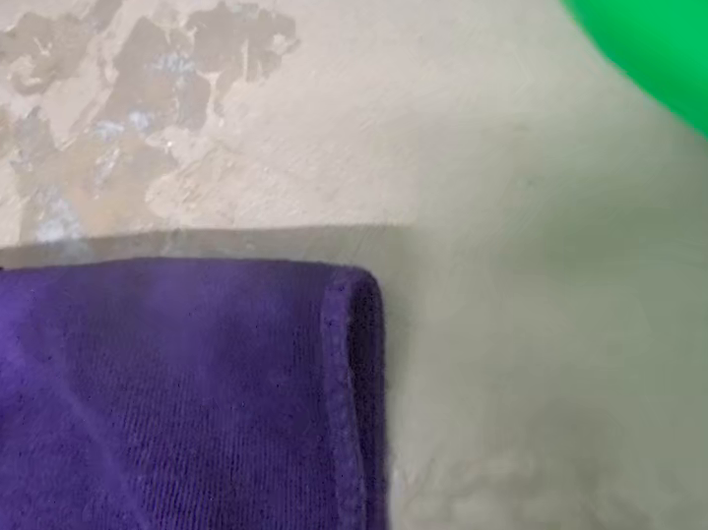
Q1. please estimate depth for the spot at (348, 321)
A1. 15.5 centimetres

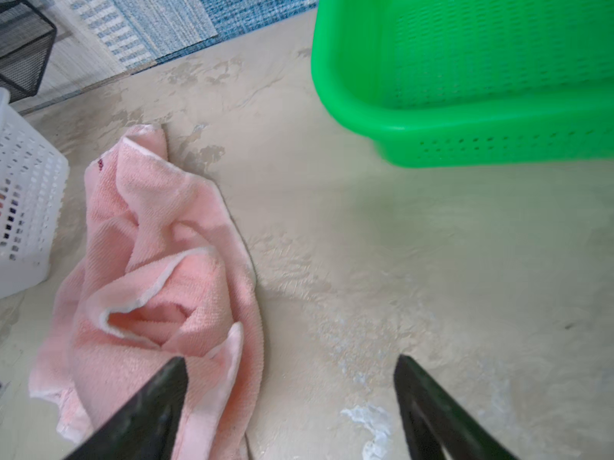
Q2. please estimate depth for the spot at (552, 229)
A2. 18.8 centimetres

